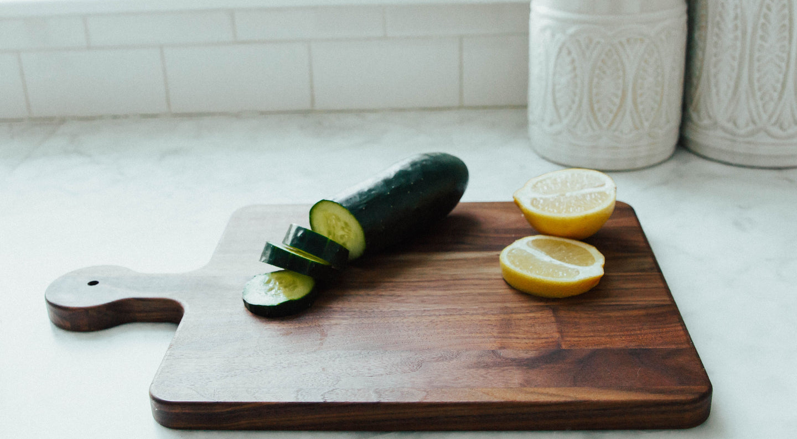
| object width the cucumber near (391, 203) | 4.8 cm |
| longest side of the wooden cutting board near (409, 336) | 38.5 cm |
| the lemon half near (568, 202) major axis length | 6.9 cm |
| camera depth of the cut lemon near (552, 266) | 72.8 cm |
